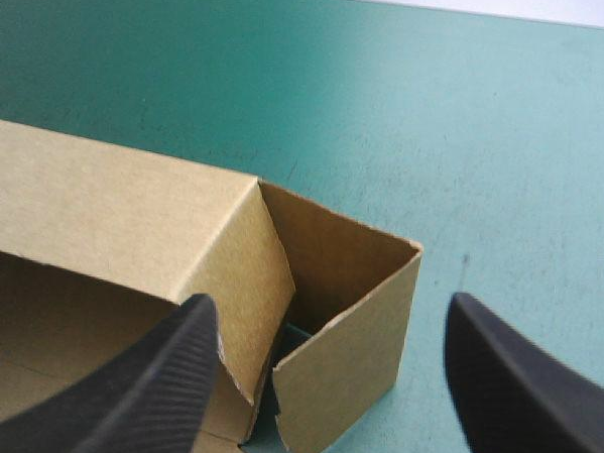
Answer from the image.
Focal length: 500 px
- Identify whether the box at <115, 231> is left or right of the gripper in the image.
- Left.
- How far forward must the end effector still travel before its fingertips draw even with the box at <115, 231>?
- 15.9 centimetres.
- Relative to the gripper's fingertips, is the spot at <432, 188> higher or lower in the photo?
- Higher.
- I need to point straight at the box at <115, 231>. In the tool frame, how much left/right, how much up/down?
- Left: 12.0 centimetres / down: 4.7 centimetres.
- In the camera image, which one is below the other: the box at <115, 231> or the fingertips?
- The fingertips.
